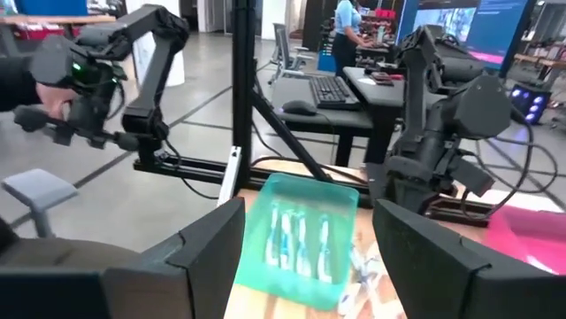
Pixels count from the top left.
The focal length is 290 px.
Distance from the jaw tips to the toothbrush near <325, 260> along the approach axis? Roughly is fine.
0.30 m.
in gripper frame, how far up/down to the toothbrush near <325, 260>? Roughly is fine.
Move the gripper 0.28 m down.
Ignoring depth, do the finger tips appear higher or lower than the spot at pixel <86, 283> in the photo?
In the photo, the finger tips appear higher than the spot at pixel <86, 283>.
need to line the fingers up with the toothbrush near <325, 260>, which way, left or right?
The toothbrush near <325, 260>? right.
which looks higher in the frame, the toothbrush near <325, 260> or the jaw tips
The jaw tips are higher in the frame.
